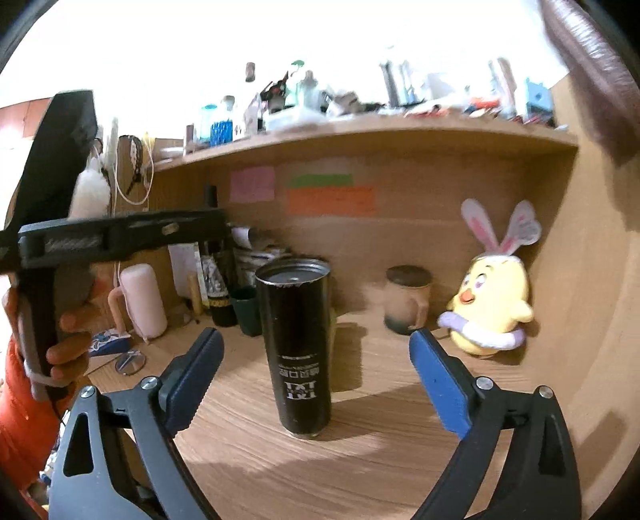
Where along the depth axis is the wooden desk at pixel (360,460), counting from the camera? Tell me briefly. From the lens, the wooden desk at pixel (360,460) is about 8.3 in away.
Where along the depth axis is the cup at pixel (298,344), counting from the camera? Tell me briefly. From the lens, the cup at pixel (298,344) is about 7.7 in away.
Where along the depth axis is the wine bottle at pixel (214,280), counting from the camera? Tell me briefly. From the lens, the wine bottle at pixel (214,280) is about 18.5 in away.
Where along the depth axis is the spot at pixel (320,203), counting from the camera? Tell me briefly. From the lens, the spot at pixel (320,203) is about 21.3 in away.
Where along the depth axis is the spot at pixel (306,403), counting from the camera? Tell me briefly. From the lens, the spot at pixel (306,403) is about 8.6 in away.
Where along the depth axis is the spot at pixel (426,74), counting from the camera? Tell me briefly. From the lens, the spot at pixel (426,74) is about 14.3 in away.
